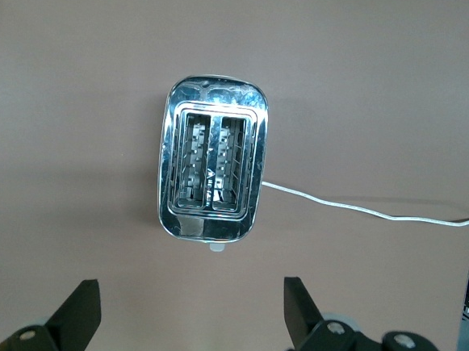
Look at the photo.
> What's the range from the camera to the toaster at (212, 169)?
From the viewpoint of this photo, the toaster at (212, 169) is 462 millimetres away.
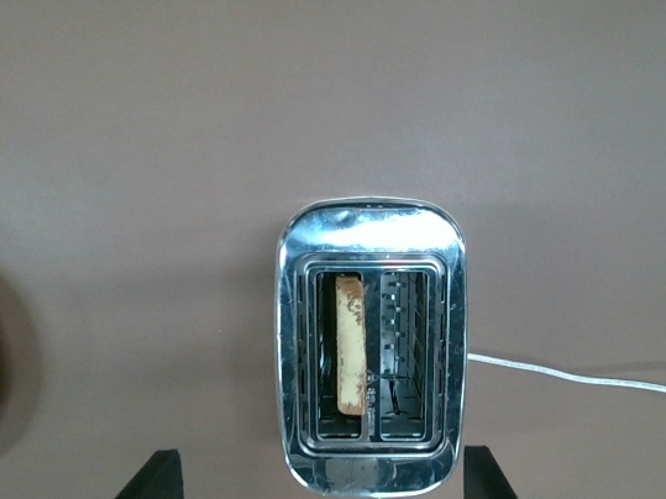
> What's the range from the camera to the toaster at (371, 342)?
From the viewpoint of this photo, the toaster at (371, 342) is 386 millimetres away.
